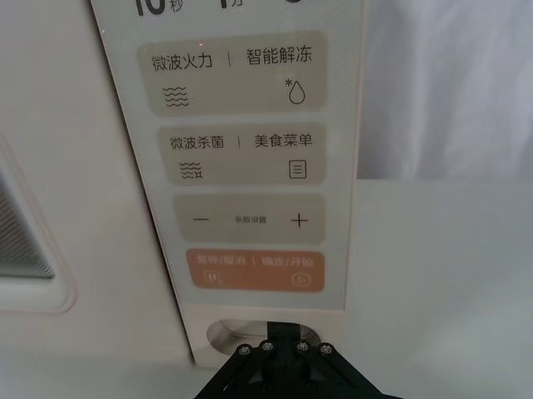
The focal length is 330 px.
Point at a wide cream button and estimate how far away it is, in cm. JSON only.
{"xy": [226, 335], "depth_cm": 16.6}
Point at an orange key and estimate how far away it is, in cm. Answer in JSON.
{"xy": [254, 271], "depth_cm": 13.9}
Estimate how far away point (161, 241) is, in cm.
13.8
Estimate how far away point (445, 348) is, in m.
0.197
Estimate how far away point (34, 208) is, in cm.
14.1
